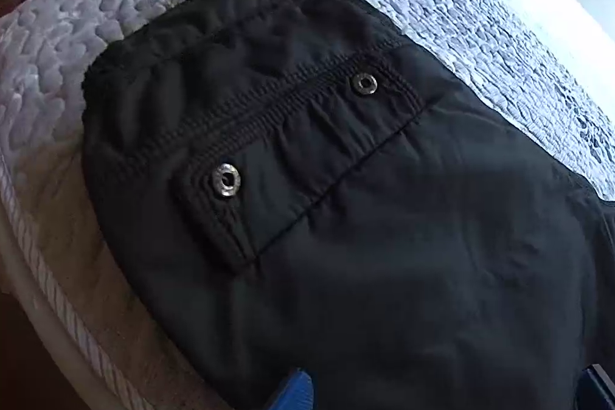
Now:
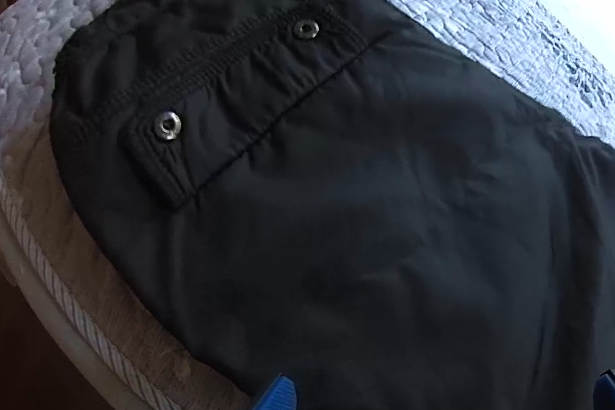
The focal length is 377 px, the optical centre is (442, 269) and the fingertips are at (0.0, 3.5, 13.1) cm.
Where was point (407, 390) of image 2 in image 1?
out of view
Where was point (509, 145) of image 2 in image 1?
[546, 214]
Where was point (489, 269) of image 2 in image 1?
[532, 339]
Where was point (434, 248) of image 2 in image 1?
[484, 321]
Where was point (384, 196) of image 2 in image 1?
[439, 268]
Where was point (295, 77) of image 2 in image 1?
[355, 136]
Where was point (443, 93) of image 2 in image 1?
[493, 163]
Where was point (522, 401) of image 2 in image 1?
out of view
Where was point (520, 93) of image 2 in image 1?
[554, 160]
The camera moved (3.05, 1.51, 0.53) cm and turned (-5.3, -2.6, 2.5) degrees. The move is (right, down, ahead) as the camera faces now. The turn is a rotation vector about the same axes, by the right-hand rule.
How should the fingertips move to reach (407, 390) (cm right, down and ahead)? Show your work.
In image 1: out of view, so can't triangulate
Depth: about 13.6 cm
Right of the camera = (x - centre x) * depth / focal length = (407 - 442) * 13.6 / 377 = -1.3 cm
Down from the camera = (y - centre y) * depth / focal length = (390 - 269) * 13.6 / 377 = 4.4 cm
From the fingertips = (right, down, depth) - fingertips = (-1.3, 4.4, 13.6) - (0.0, 3.5, 13.1) = (-1.3, 0.9, 0.5) cm
Between the fingers? maybe
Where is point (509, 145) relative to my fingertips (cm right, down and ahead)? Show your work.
In image 1: (546, 214)
Lens distortion: small
With the camera's turn undone = (546, 214) rotated by (5.3, 2.6, -2.5) degrees = (563, 172)
Shift in x = 563 - 509 = 54 px
Pixels from centre = 563 - 442 = 121 px
Depth = (focal length * move right - pixels from centre * move ahead) / shift = (377 * 3.05 - 121 * 0.53) / 54 = (1149.85 - 64.13) / 54 = 1085.72 / 54 = 20.1 cm
Right of the camera: about 3.8 cm
Down from the camera: about -7.0 cm
From the fingertips = (right, down, depth) - fingertips = (3.8, -7.0, 20.1) - (0.0, 3.5, 13.1) = (3.8, -10.5, 7.0) cm
Between the fingers? no
